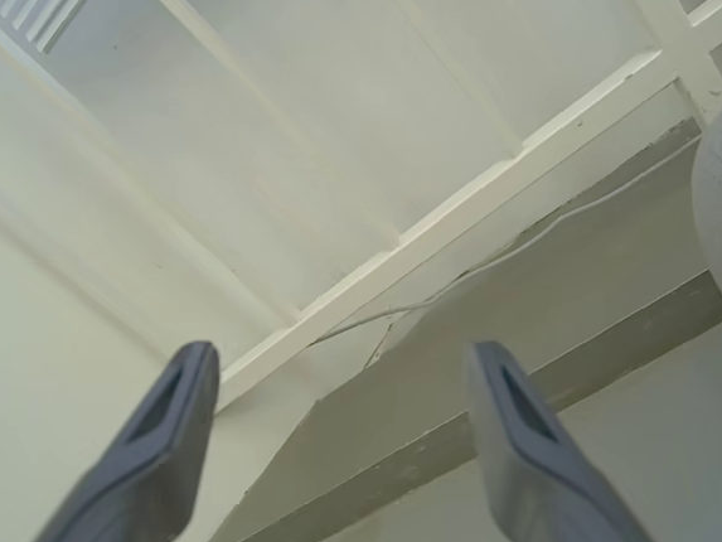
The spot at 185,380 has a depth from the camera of four inches.
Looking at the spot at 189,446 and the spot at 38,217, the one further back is the spot at 38,217.
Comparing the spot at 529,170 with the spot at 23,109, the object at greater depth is the spot at 23,109.
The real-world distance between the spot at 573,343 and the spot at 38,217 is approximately thirty inches.
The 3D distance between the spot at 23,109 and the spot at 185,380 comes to thirty-eight inches.
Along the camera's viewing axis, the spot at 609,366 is twenty-nine inches out.
